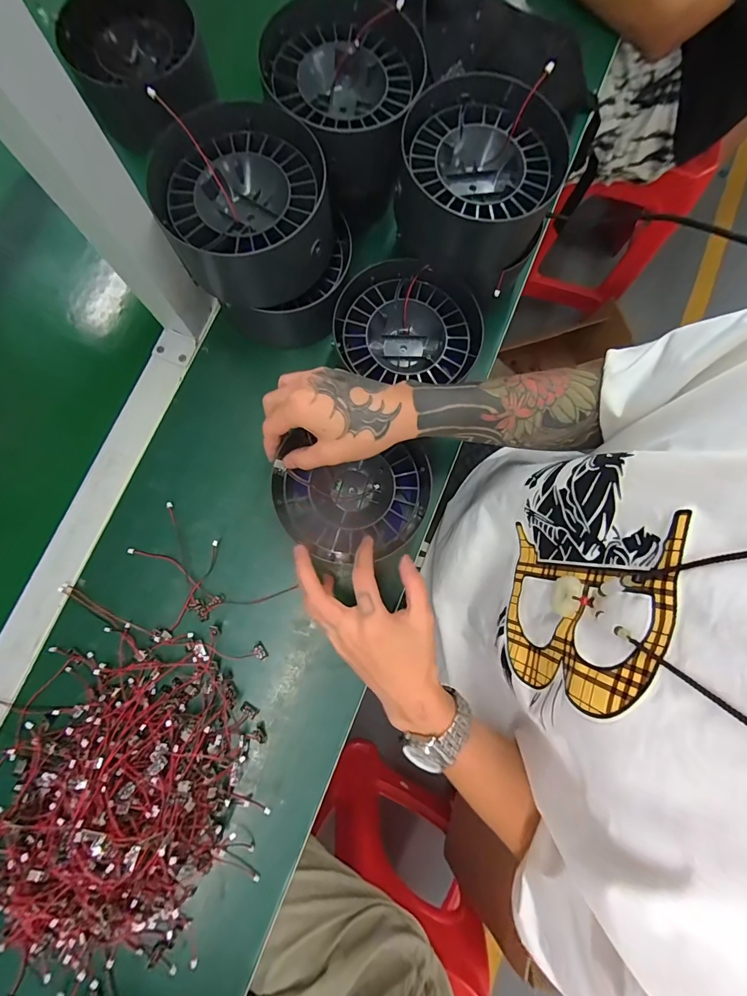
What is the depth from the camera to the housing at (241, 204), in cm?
34.6
